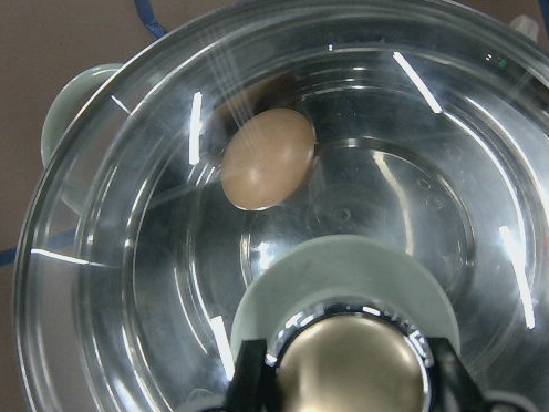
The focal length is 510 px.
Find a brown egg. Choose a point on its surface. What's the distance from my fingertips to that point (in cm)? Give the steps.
Where the fingertips would meet: pixel (344, 370), depth ≈ 16.0 cm
Brown egg: pixel (267, 160), depth ≈ 26.4 cm
Forward = object depth - fingertip depth = 26.4 - 16.0 = 10.4 cm
Right of the fingertips ≈ -3.3 cm
Down from the fingertips ≈ -6.9 cm
Total distance = sqrt(forward^2 + right^2 + down^2) = sqrt(10.4^2 + (-3.3)^2 + (-6.9)^2) = 12.9 cm
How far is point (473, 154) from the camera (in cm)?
25.4
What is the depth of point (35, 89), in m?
0.343
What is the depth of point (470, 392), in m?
0.121
